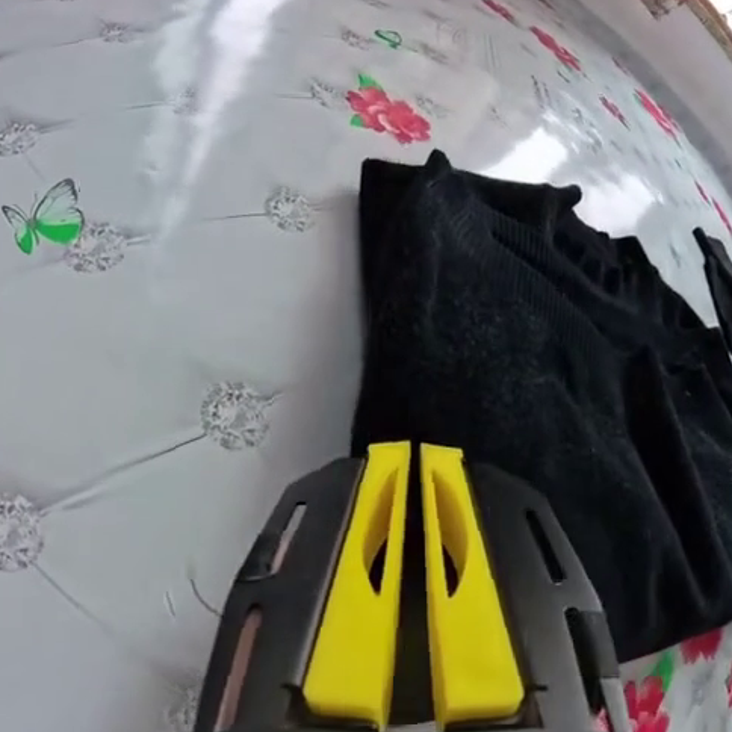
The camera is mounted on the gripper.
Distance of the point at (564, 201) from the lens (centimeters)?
35.4 centimeters
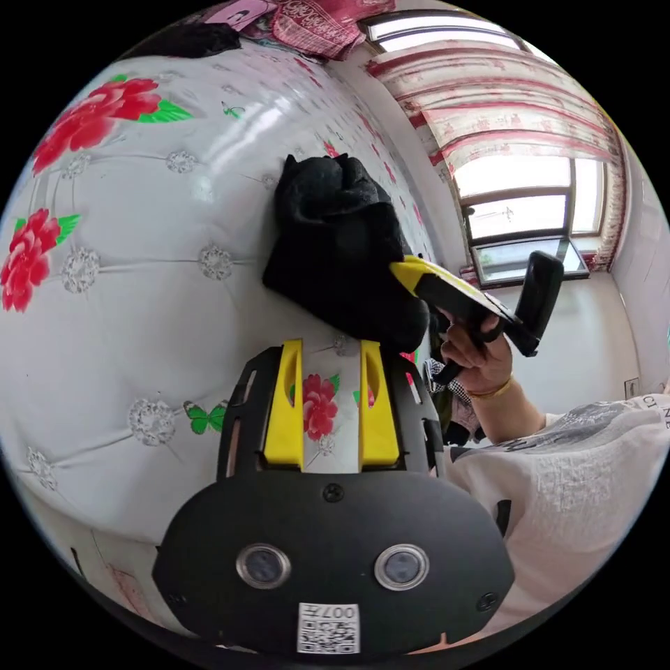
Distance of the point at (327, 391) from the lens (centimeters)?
24.4 centimeters
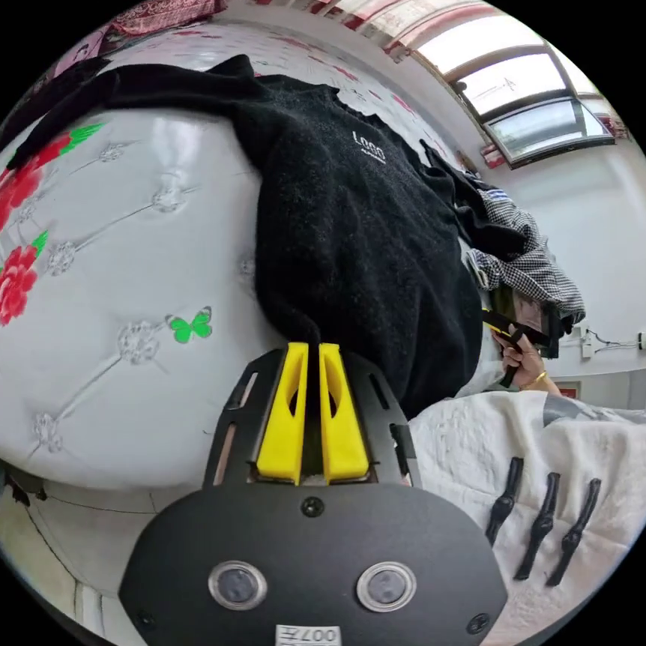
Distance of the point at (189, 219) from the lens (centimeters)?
15.9 centimeters
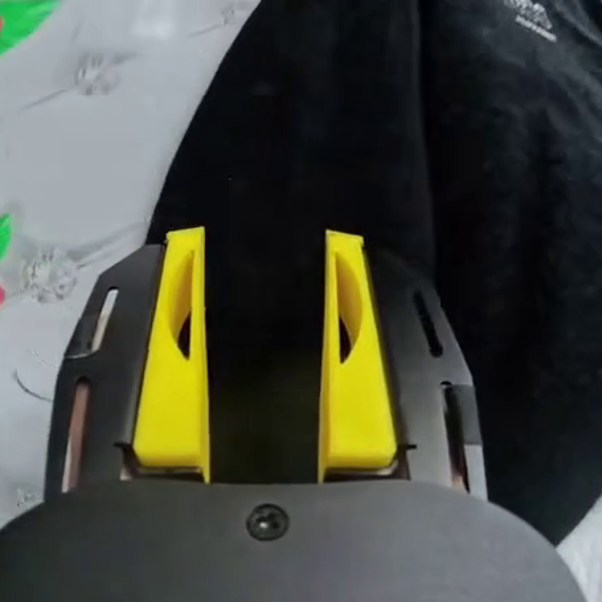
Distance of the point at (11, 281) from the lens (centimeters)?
17.4 centimeters
